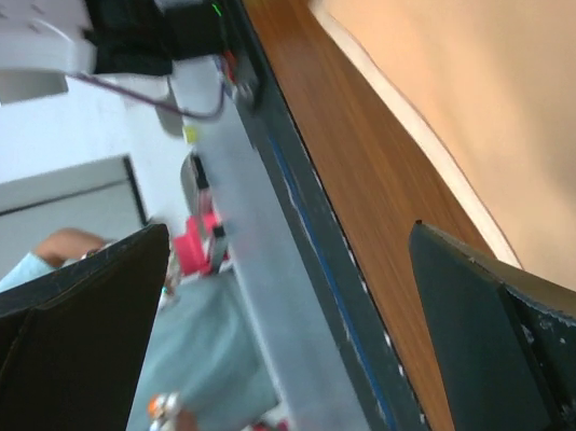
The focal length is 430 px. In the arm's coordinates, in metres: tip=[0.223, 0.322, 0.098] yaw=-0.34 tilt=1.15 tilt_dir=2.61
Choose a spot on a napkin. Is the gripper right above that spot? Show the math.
Napkin: pixel (499, 55)
Going straight down, the gripper lands at: (490, 161)
Offset right in the image ≈ -0.013 m (measured parallel to the ground, though from here the point appears right of the landing spot)
Offset up in the image ≈ 0.042 m
Image right, in the arm's axes = (cos(yaw), sin(yaw)) = (cos(-0.34), sin(-0.34)) = (0.943, -0.333)
Image up, in the arm's axes = (-sin(yaw), cos(yaw)) = (0.333, 0.943)
Move = offset right · image right + offset up · image up = -0.013 · (0.943, -0.333) + 0.042 · (0.333, 0.943) = (0.002, 0.044) m
Target = tip + move = (0.223, 0.322) + (0.002, 0.044) = (0.225, 0.366) m
Distance to move = √(0.002² + 0.044²) = 0.044 m
Lined up (within 0.02 m)? 0.044 ≥ 0.02, so no
